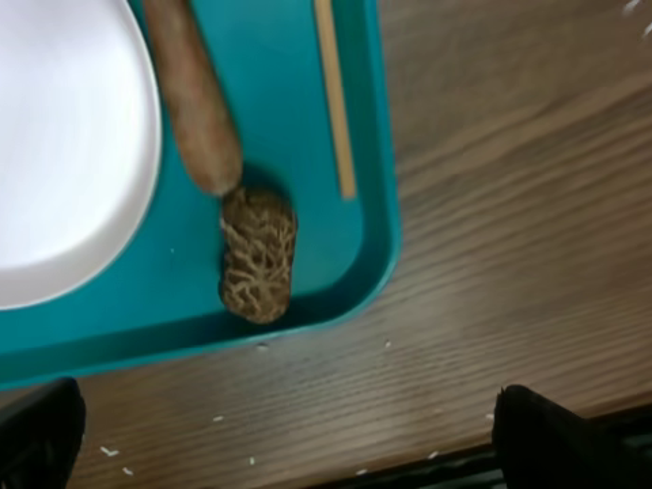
gripper pushed 0.2 meters where it points... still short of the plate located at (10, 127)? -> Nope
Along the gripper's pointing direction, would the wooden stick located at (338, 129) lie beyond a 0.3 meters advance? -> Nope
need to line the fingers up with the wooden stick located at (338, 129), which way, left or right? -> Right
Gripper needs to go left or right to reach the plate located at (10, 127)? -> Left
